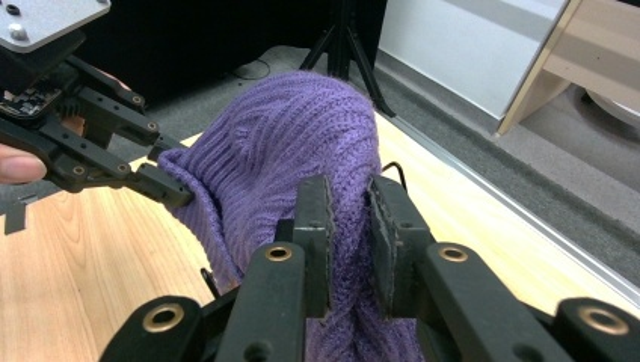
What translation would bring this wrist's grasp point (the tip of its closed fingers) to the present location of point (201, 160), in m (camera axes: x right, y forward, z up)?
(-0.084, 0.096, 0.019)

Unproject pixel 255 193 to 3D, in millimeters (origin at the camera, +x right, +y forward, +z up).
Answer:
(-32, 164, -7)

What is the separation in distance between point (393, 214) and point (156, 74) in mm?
1563

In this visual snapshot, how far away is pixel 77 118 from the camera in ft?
0.713

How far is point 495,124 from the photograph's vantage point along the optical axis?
4.418ft

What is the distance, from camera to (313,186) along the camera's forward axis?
0.321 ft

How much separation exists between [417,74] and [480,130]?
0.400 metres

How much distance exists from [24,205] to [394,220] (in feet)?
1.785

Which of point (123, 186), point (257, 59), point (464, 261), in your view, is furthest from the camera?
point (257, 59)

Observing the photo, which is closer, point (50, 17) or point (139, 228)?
point (50, 17)

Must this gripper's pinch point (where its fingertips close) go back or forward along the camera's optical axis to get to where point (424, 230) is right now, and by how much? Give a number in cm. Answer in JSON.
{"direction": "back", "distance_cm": 3.7}

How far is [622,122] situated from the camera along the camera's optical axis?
1.423m

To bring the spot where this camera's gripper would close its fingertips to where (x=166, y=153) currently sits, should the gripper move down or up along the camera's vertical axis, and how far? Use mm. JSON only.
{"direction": "up", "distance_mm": 25}

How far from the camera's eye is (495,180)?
121.6cm

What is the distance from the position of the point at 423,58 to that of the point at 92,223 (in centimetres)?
145.6

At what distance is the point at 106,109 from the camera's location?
0.210 meters

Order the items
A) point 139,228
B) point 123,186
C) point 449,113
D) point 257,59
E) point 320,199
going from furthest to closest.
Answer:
1. point 257,59
2. point 449,113
3. point 139,228
4. point 123,186
5. point 320,199

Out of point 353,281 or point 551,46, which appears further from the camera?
point 551,46

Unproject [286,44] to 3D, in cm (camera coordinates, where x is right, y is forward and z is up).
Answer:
(-17.3, 169.3, 70.5)

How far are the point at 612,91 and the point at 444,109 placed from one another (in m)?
0.579

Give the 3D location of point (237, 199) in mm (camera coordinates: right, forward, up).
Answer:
(-44, 179, -10)

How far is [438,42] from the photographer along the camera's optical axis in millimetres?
1393

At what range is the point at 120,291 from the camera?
0.362 metres

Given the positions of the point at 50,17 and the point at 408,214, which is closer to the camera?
the point at 408,214

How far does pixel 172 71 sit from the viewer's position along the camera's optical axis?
142.6 centimetres

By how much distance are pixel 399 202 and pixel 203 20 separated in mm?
1526

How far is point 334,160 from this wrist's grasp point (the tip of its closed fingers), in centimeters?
1.4
